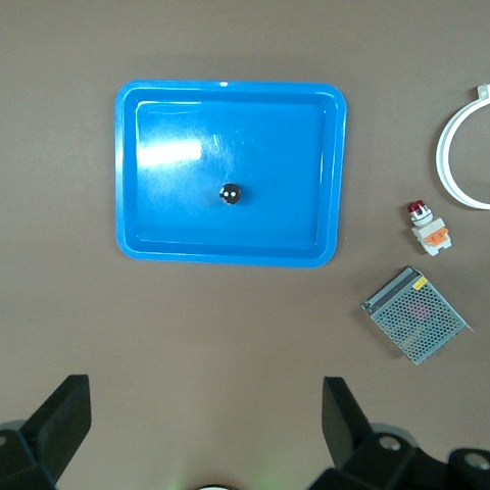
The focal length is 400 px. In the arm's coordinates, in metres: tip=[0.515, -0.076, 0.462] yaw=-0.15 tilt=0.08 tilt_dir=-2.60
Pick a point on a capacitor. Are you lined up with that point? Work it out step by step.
Capacitor: at (230, 193)
Where the gripper would land: (241, 249)
Offset right in the image ≈ -0.014 m
Offset up in the image ≈ 0.087 m
Image right, in the arm's axes = (cos(yaw), sin(yaw)) = (cos(-0.15), sin(-0.15)) = (0.989, -0.149)
Image up, in the arm's axes = (-sin(yaw), cos(yaw)) = (0.149, 0.989)
Move = offset right * image right + offset up * image up = -0.014 * (0.989, -0.149) + 0.087 * (0.149, 0.989) = (-0.001, 0.088) m
Target = tip + move = (0.515, -0.076) + (-0.001, 0.088) = (0.514, 0.012) m
Length of the move = sqrt((-0.001)^2 + 0.088^2) = 0.088 m
Lined up (within 0.02 m)? 0.088 >= 0.02, so no
